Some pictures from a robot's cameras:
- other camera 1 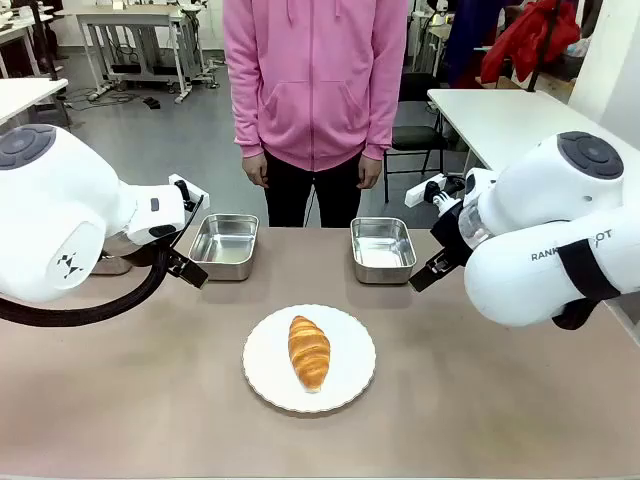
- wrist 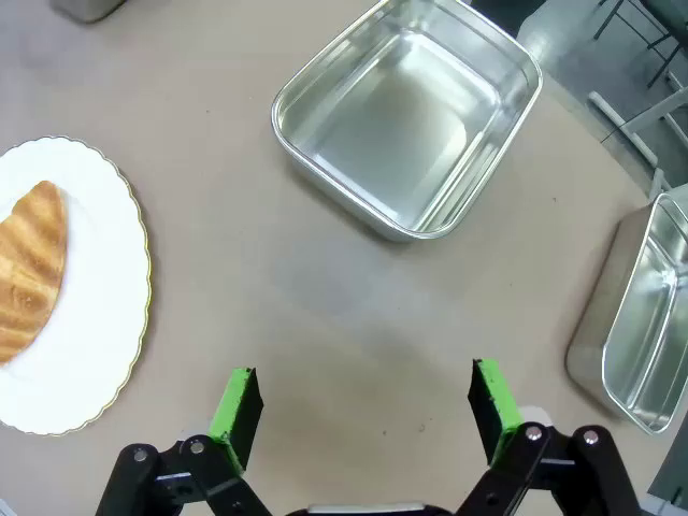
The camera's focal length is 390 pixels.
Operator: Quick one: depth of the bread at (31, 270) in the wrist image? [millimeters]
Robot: The bread at (31, 270) in the wrist image has a depth from the camera of 196 millimeters.
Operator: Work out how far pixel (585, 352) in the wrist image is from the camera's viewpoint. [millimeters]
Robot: In camera coordinates, pixel (585, 352) in the wrist image has a depth of 239 millimeters.
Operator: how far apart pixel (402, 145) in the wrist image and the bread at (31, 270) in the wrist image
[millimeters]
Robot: The bread at (31, 270) in the wrist image lies at a distance from pixel (402, 145) in the wrist image of about 275 millimeters.
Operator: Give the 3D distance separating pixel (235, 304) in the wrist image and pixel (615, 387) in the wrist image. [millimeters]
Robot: Taking depth into account, pixel (235, 304) in the wrist image and pixel (615, 387) in the wrist image are 322 millimeters apart.
